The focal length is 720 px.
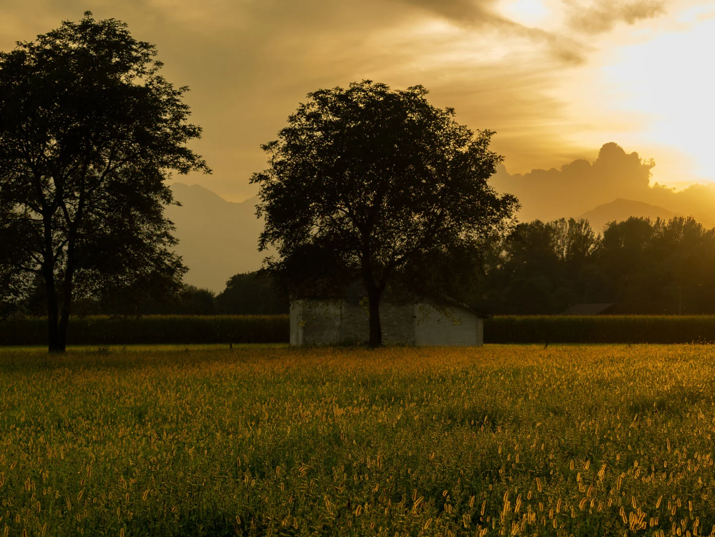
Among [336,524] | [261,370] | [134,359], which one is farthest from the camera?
[134,359]

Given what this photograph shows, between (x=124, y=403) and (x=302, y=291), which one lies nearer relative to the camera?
(x=124, y=403)

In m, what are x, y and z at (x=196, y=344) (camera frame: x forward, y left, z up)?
(63.81, 14.29, -6.78)

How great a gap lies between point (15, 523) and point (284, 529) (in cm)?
199

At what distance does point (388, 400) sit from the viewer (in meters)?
12.9

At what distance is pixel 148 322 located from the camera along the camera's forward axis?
6788 centimetres

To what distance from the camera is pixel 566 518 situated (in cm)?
536

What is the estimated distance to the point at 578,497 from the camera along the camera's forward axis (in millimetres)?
5583

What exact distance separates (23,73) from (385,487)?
3356 cm

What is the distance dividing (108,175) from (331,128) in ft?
38.4

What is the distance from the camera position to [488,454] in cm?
742

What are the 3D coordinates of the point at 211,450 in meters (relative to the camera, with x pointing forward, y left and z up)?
(7.88, 1.61, -1.99)

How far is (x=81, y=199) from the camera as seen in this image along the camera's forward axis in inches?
1393

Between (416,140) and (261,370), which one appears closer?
(261,370)

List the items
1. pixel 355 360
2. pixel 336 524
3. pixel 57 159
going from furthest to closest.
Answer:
pixel 57 159 → pixel 355 360 → pixel 336 524

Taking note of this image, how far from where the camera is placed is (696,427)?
903 cm

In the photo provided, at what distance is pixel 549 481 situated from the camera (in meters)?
6.69

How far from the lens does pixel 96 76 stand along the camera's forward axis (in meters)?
33.2

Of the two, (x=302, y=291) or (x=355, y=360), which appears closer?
(x=355, y=360)

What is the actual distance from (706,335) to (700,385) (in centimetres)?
5994

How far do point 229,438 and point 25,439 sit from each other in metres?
2.90

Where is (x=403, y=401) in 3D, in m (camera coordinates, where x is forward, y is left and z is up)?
(12.68, -0.81, -2.33)

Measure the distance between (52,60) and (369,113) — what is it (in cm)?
1580
